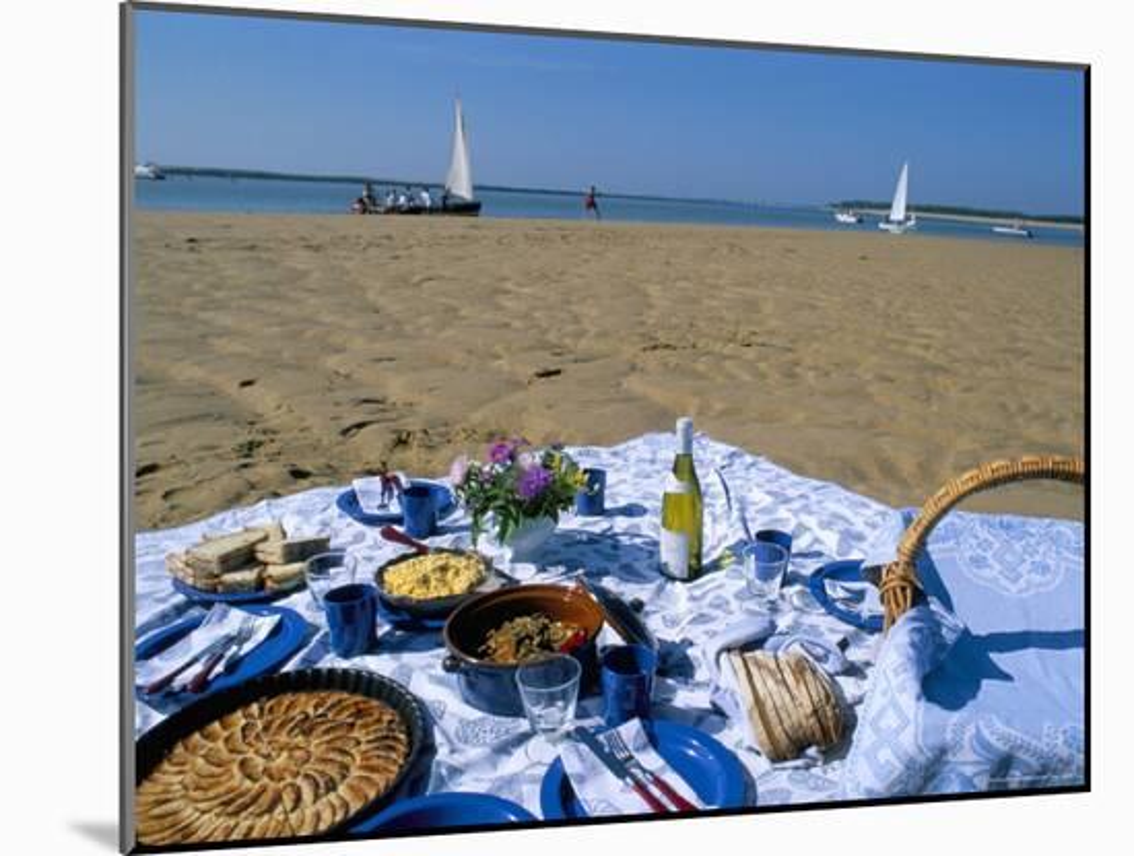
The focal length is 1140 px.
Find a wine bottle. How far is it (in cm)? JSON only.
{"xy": [681, 512], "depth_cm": 191.0}
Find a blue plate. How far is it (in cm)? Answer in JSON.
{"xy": [677, 755], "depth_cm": 147.4}
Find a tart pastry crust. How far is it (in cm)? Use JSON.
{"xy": [275, 770], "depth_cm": 144.4}
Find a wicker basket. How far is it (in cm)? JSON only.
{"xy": [939, 508], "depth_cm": 155.0}
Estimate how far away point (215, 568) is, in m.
1.80
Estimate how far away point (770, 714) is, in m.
1.49
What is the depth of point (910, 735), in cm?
143.6
